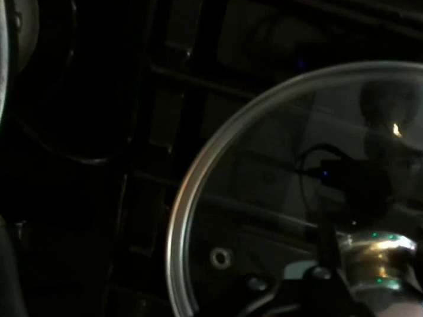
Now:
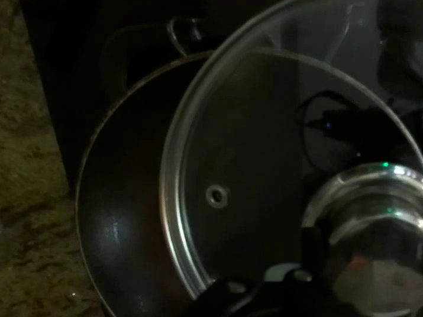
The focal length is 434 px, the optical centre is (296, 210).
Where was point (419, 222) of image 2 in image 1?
moved
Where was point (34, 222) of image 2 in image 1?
out of view
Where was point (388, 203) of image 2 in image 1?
moved
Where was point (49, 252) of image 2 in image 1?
out of view
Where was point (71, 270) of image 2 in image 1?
out of view
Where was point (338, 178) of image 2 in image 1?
moved
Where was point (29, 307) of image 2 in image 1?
out of view
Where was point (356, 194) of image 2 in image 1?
moved
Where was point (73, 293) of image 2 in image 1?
out of view
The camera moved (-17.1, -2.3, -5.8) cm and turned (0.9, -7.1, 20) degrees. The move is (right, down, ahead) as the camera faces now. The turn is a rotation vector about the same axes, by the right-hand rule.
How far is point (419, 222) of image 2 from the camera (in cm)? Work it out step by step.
Same point in image 1: it moved, so can't triangulate
Depth by eye ≈ 15.5 cm
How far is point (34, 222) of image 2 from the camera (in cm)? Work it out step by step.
Same point in image 1: out of view, so can't triangulate
Depth by eye ≈ 36.1 cm
